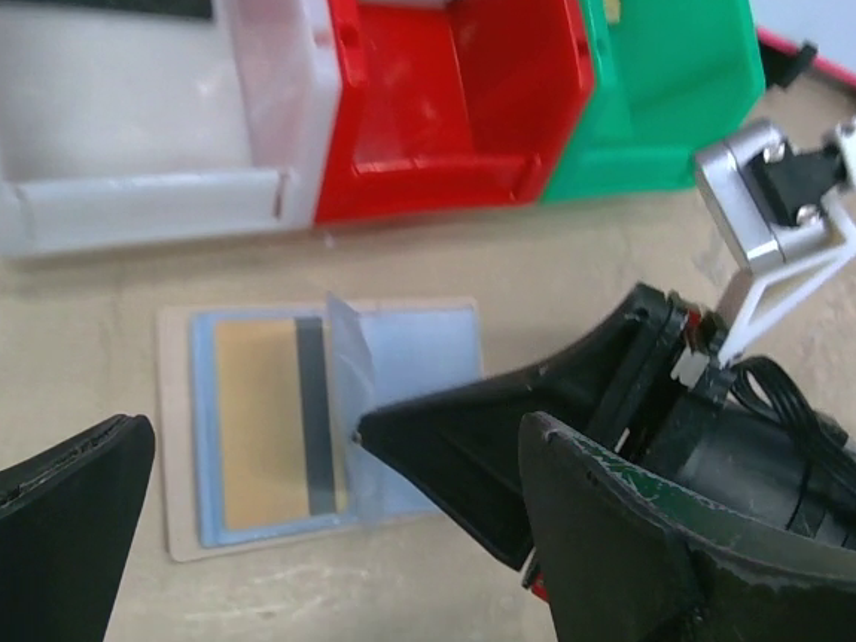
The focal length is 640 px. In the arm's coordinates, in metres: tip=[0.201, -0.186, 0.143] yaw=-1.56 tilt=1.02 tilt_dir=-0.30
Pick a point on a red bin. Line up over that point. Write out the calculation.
Red bin: pixel (468, 75)
Going straight down, the gripper lands at: (200, 414)
Gap right in the picture ≈ 0.128 m
Gap up in the picture ≈ 0.175 m
Picture right, in the arm's axes = (cos(yaw), sin(yaw)) = (cos(-1.56), sin(-1.56)) = (0.011, -1.000)
Picture up, in the arm's axes = (-sin(yaw), cos(yaw)) = (1.000, 0.011)
Move = gap right × picture right + gap up × picture up = 0.128 × (0.011, -1.000) + 0.175 × (1.000, 0.011) = (0.176, -0.126) m
Target = tip + move = (0.201, -0.186) + (0.176, -0.126) = (0.377, -0.312) m
Length of the move = √(0.176² + (-0.126)²) = 0.216 m
Already lined up (within 0.02 m)? 0.216 ≥ 0.02, so no
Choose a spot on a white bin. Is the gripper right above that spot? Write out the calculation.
White bin: pixel (143, 124)
Going straight down, the gripper lands at: (200, 414)
Gap right in the picture ≈ -0.029 m
Gap up in the picture ≈ 0.120 m
Picture right, in the arm's axes = (cos(yaw), sin(yaw)) = (cos(-1.56), sin(-1.56)) = (0.011, -1.000)
Picture up, in the arm's axes = (-sin(yaw), cos(yaw)) = (1.000, 0.011)
Move = gap right × picture right + gap up × picture up = -0.029 × (0.011, -1.000) + 0.120 × (1.000, 0.011) = (0.120, 0.030) m
Target = tip + move = (0.201, -0.186) + (0.120, 0.030) = (0.321, -0.156) m
Length of the move = √(0.120² + 0.030²) = 0.124 m
Lined up (within 0.02 m)? 0.124 ≥ 0.02, so no
